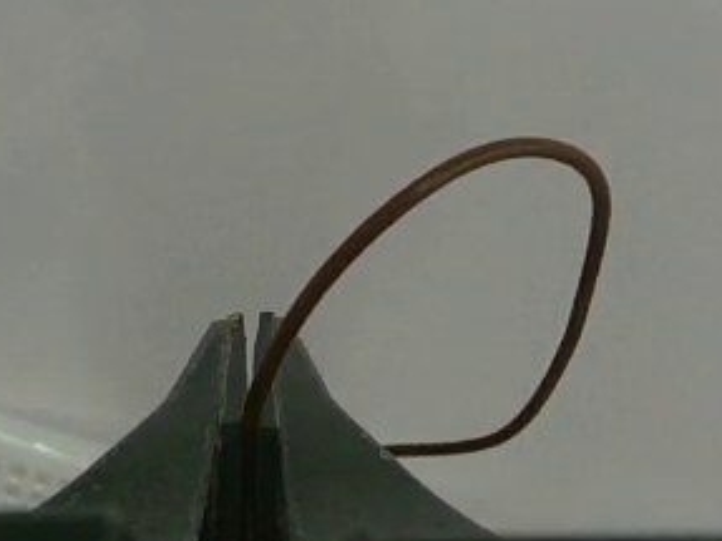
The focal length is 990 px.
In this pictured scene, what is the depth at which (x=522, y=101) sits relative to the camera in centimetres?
27.4

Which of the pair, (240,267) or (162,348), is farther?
(162,348)

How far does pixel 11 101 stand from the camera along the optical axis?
265 mm

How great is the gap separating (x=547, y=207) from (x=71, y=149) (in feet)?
0.476

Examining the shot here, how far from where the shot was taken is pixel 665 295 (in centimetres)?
34.8

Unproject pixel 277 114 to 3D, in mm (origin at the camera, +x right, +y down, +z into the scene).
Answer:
(-23, -44, 274)

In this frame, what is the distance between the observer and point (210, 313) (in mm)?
349

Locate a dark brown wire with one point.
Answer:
(552, 152)

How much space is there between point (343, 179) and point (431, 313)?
0.076m

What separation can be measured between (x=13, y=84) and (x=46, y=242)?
6.9 cm

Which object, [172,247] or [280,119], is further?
[172,247]

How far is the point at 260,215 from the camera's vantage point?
308mm

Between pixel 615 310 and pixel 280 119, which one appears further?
pixel 615 310

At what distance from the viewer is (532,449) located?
0.434 meters

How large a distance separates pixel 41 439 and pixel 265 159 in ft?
0.569

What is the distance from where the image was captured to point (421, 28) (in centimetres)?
25.2

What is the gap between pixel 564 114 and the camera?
279 millimetres

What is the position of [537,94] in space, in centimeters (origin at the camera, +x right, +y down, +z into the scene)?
(4.7, -4.8, 27.2)
